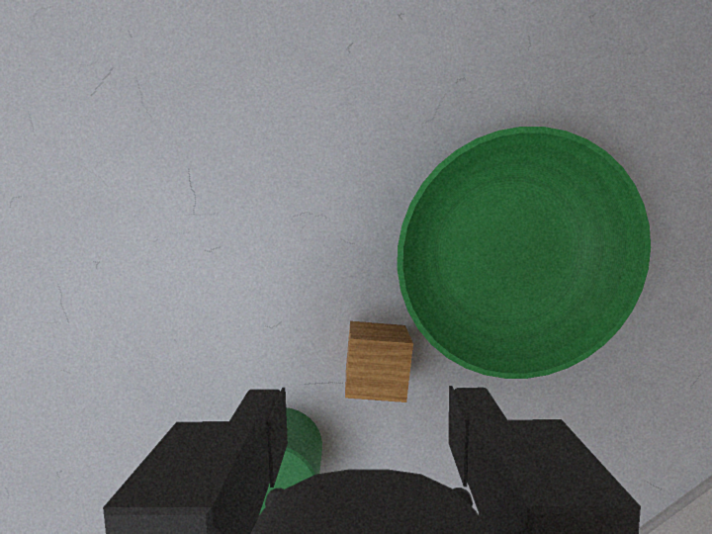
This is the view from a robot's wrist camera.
Prompt: Quick one: gripper-relative move to point x=590, y=336, all three components? Report lengths in inches. No need to be exact.
Response: right 5 in, up 0 in, forward 3 in

Prompt: Compute the distance along the gripper's forward axis from the finger tips to the bowl near x=523, y=252. Report lengths in inches. No need to be exact.
Response: roughly 4 in

Prompt: What's the left-right separation from the fingertips to the bowl near x=523, y=252? Report lengths in inches. No need to be exact.
Response: right 3 in

Prompt: I need to point straight at point x=528, y=306. How much left/right, how much up/down? Report lengths in inches. No need to be exact.
Response: right 4 in, up 1 in

Prompt: Estimate the sideways and vertical offset of point x=207, y=83 from the gripper's line of sight. Report lengths in inches. No need to be exact.
Response: left 3 in, up 6 in

Prompt: Tell me how much farther the gripper must advance to line up with point x=207, y=83. Report lengths in inches. No need to be exact.
Response: roughly 3 in

